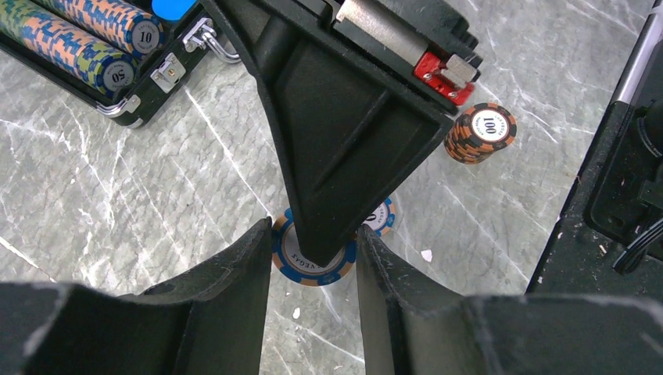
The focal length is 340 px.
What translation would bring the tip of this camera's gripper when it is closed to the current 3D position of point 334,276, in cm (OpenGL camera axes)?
(0.8, -2.2, -0.4)

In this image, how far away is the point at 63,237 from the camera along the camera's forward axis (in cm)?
27.6

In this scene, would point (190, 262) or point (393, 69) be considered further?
point (190, 262)

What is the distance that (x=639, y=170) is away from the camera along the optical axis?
0.843 feet

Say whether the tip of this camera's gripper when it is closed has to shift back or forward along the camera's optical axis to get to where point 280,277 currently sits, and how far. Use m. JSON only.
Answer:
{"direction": "forward", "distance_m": 0.107}

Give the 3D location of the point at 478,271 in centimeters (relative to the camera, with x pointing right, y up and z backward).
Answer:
(11.0, -6.1, -25.0)

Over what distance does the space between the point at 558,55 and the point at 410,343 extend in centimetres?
35.0

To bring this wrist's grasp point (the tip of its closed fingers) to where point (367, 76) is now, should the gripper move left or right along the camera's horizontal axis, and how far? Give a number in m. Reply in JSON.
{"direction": "right", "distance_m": 0.017}

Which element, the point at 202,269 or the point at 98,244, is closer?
the point at 202,269

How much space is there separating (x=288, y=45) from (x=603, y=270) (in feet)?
0.903

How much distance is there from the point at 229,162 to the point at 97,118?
0.456 ft

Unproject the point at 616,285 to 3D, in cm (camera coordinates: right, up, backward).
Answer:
(20.5, -6.9, -23.9)

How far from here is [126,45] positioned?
11.45 inches

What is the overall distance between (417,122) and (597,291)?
0.229 m

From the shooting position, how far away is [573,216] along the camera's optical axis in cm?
25.7

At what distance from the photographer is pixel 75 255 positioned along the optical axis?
271 millimetres

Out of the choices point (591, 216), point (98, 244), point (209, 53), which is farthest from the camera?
point (209, 53)

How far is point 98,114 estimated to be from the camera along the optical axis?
0.312 meters

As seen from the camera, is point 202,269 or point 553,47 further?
point 553,47

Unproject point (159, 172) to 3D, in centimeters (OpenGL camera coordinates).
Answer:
(-14.8, 1.5, -29.0)

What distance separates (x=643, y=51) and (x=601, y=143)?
10.5cm

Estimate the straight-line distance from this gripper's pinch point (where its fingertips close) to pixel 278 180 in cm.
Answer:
13.9

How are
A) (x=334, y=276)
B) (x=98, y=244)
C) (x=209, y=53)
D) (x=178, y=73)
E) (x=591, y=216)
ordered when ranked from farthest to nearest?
(x=209, y=53) → (x=178, y=73) → (x=98, y=244) → (x=591, y=216) → (x=334, y=276)

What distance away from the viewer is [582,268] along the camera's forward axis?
9.66 inches

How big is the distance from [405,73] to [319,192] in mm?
51

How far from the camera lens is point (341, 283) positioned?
0.253 meters

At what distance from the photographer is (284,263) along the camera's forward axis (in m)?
0.150
